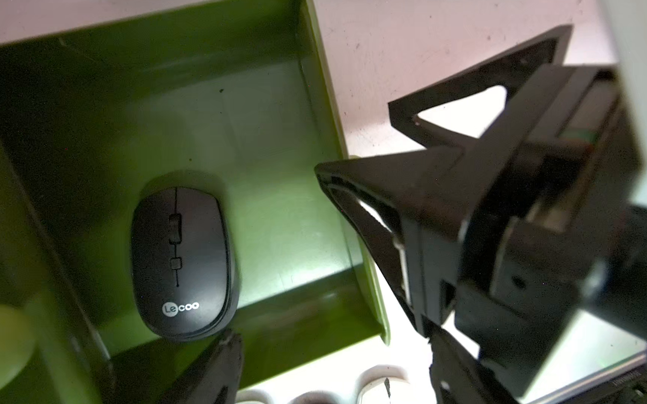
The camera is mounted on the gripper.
Estimate the distance between the camera and the point at (303, 378). Answer in mm. Roughly is fine. Format: JSON -> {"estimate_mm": 218}
How long would a straight line from the point at (256, 368) to the point at (303, 378) be (mm)? Roughly is fine. Format: JSON -> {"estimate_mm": 67}
As seen in the photo, which lies farther from the camera: the point at (256, 368) or the point at (211, 371)? Format: JSON -> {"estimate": "point at (256, 368)"}
